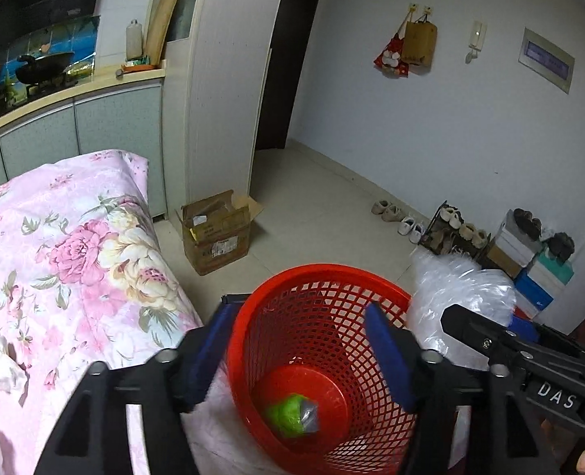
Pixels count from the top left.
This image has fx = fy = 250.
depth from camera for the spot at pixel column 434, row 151 56.3 in
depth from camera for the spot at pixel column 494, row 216 49.5 in
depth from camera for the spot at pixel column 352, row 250 52.5 in
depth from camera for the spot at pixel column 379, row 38 51.6 in
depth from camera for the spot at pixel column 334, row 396 11.5 in
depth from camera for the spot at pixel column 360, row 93 64.5 in
